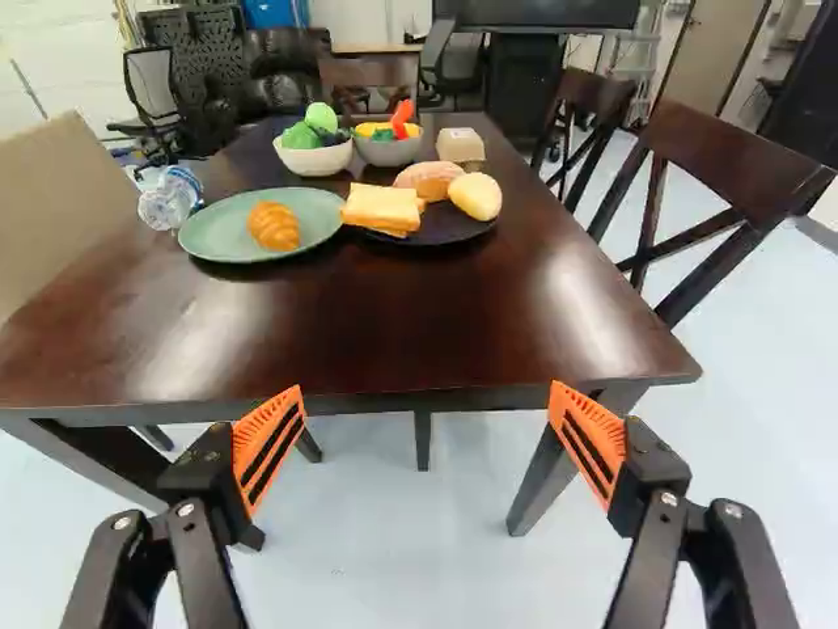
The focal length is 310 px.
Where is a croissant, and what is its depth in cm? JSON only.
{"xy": [271, 223], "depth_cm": 45.2}
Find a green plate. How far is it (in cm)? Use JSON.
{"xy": [214, 235], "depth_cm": 48.9}
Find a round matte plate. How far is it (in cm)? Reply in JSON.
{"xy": [447, 226], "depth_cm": 50.8}
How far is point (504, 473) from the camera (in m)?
0.915
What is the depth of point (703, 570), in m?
0.100
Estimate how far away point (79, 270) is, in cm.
43.1
